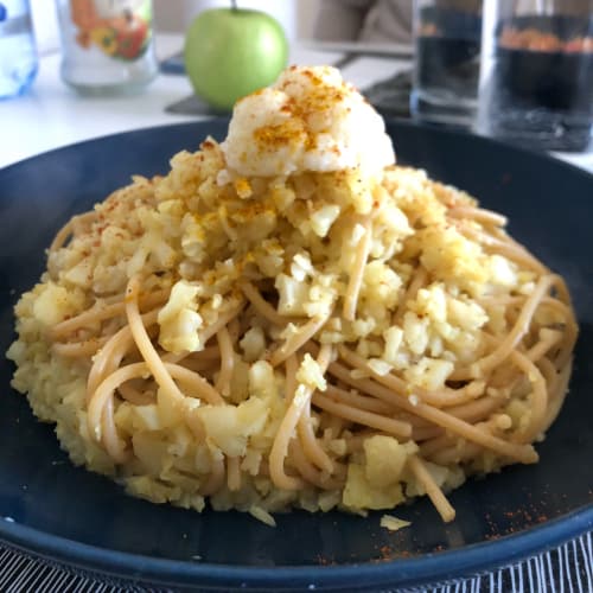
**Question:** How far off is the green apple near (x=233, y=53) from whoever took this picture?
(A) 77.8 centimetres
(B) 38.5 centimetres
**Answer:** (A) 77.8 centimetres

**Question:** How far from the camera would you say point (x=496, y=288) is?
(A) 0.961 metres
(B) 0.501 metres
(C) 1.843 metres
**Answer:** (B) 0.501 metres

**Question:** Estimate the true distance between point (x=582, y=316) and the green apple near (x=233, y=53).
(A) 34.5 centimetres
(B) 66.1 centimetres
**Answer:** (A) 34.5 centimetres

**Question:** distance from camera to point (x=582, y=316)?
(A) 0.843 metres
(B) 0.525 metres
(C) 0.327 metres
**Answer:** (B) 0.525 metres

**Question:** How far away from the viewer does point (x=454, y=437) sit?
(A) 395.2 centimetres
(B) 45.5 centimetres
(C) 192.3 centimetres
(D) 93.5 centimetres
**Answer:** (B) 45.5 centimetres

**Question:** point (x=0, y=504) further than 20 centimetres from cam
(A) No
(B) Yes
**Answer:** (B) Yes

